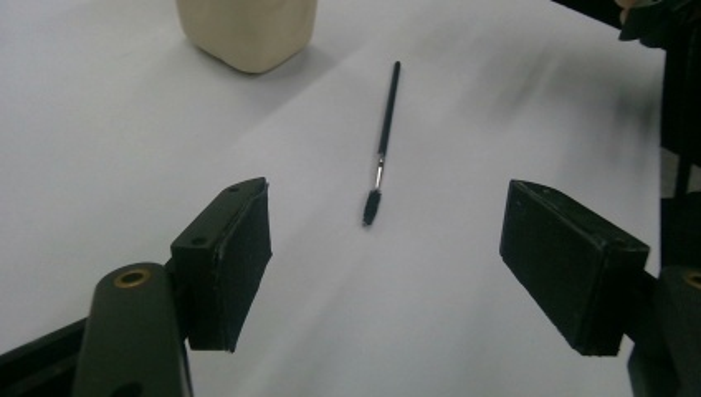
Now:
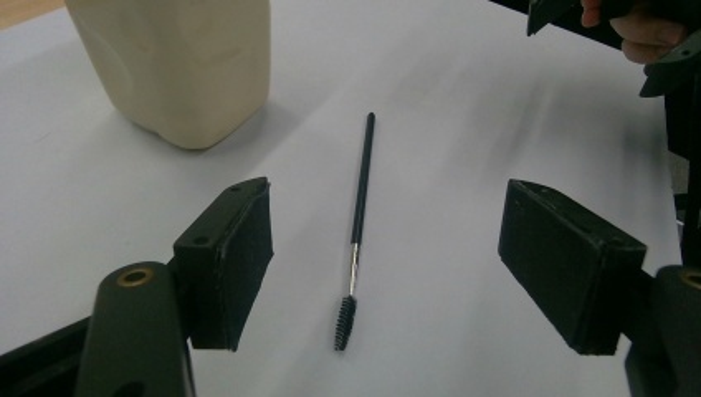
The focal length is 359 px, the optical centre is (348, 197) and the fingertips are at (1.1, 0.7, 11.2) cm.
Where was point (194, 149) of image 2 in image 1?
[250, 73]
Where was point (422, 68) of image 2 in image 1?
[443, 31]
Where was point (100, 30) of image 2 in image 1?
out of view
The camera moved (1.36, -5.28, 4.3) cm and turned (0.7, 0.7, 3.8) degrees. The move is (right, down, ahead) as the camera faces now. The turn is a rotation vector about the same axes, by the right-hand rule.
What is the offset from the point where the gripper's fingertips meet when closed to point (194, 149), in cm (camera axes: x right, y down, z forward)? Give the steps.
Same point in image 1: (250, 73)
Lens distortion: small
Corrected for the turn = (250, 73) rotated by (-0.7, -0.7, -3.8) degrees = (238, 84)
Shift in y = 84 - 149 = -65 px
Pixels from centre = 84 - 197 = -113 px
Depth = (focal length * move down - pixels from centre * move ahead) / shift = (359 * (-5.28) - (-113) * 4.3) / (-65) = (-1895.52 - (-485.9)) / (-65) = -1409.62 / (-65) = 21.7 cm
Right of the camera = (x - centre x) * depth / focal length = (194 - 348) * 21.7 / 359 = -9.3 cm
Down from the camera = (y - centre y) * depth / focal length = (149 - 197) * 21.7 / 359 = -2.9 cm
From the fingertips = (right, down, depth) - fingertips = (-9.3, -2.9, 21.7) - (1.1, 0.7, 11.2) = (-10.4, -3.6, 10.5) cm
Between the fingers? no
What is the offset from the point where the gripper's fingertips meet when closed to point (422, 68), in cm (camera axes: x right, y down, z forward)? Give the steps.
Same point in image 1: (443, 31)
Lens distortion: small
Corrected for the turn = (443, 31) rotated by (-0.7, -0.7, -3.8) degrees = (427, 31)
Shift in y = 31 - 68 = -37 px
Pixels from centre = 31 - 197 = -166 px
Depth = (focal length * move down - pixels from centre * move ahead) / shift = (359 * (-5.28) - (-166) * 4.3) / (-37) = (-1895.52 - (-713.8)) / (-37) = -1181.72 / (-37) = 31.9 cm
Right of the camera = (x - centre x) * depth / focal length = (422 - 348) * 31.9 / 359 = 6.6 cm
Down from the camera = (y - centre y) * depth / focal length = (68 - 197) * 31.9 / 359 = -11.5 cm
From the fingertips = (right, down, depth) - fingertips = (6.6, -11.5, 31.9) - (1.1, 0.7, 11.2) = (5.5, -12.2, 20.7) cm
Between the fingers? no
